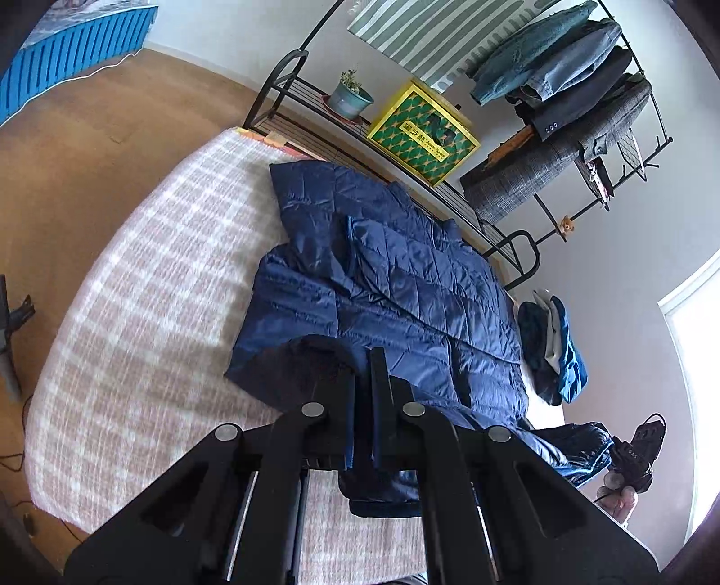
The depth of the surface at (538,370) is 56.8 cm.
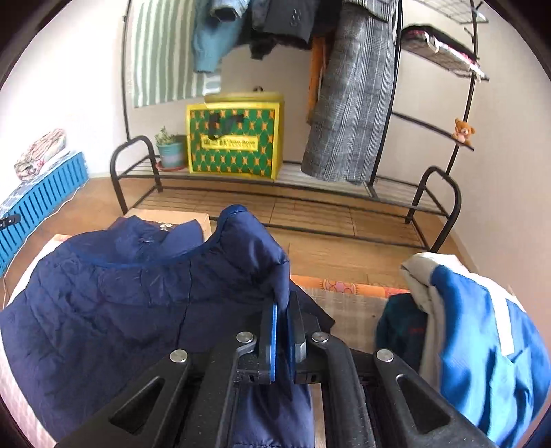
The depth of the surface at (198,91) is 57.3 cm.
